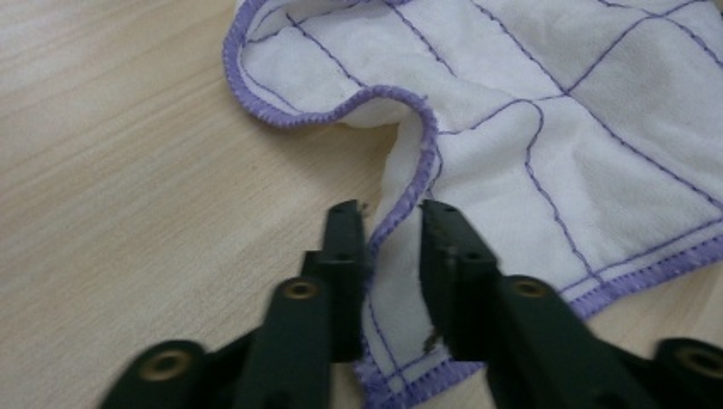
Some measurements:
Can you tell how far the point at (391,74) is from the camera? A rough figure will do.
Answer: about 14 centimetres
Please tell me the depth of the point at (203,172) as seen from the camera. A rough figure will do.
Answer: about 12 centimetres
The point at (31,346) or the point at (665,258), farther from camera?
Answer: the point at (665,258)
